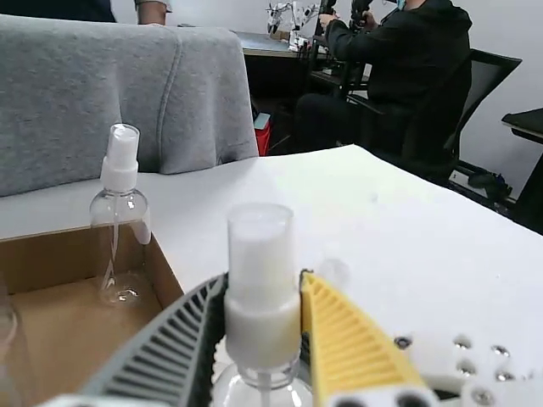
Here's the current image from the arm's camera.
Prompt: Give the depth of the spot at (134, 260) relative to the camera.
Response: About 33.6 centimeters from the camera.

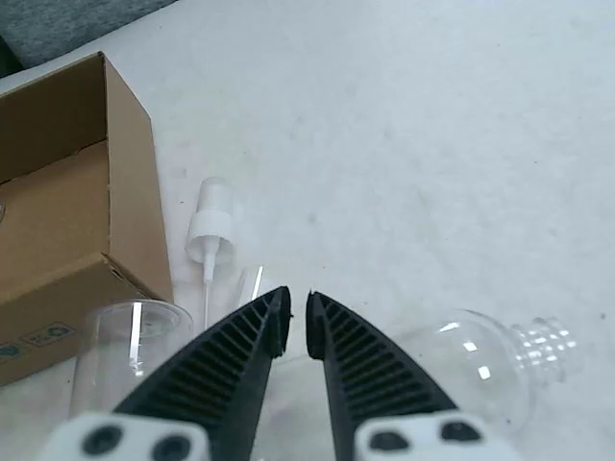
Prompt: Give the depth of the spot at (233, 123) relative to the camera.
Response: About 26.6 centimeters from the camera.

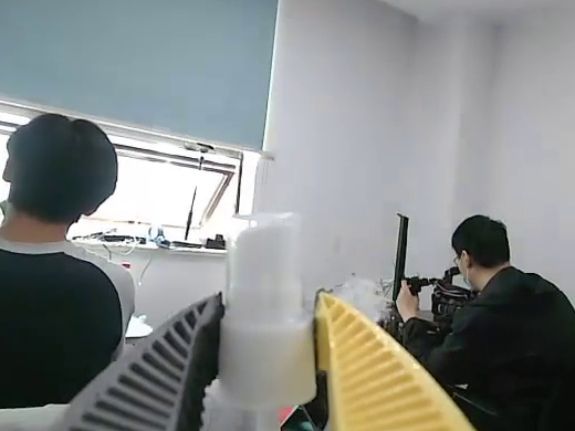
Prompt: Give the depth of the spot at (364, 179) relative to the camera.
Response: About 315.5 centimeters from the camera.

